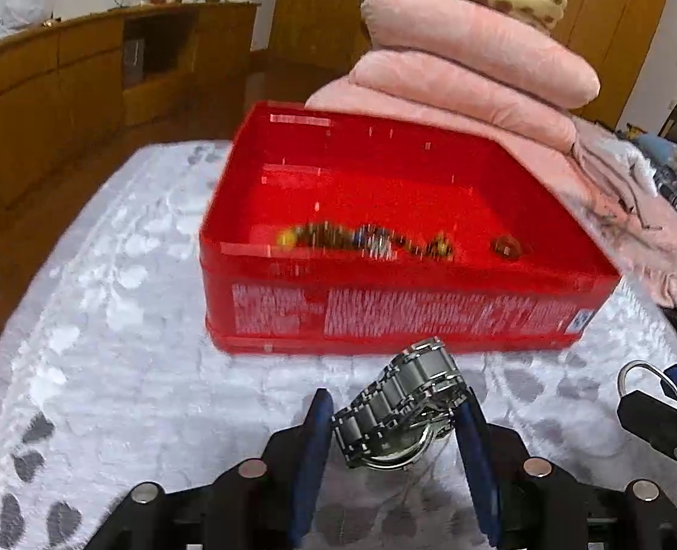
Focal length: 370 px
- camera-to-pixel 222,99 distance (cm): 206.5
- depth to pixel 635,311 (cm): 27.4
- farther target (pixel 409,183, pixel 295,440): pixel 409,183
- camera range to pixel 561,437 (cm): 17.0
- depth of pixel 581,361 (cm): 21.7
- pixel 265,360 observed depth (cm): 19.1
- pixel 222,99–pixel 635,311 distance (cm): 234.7
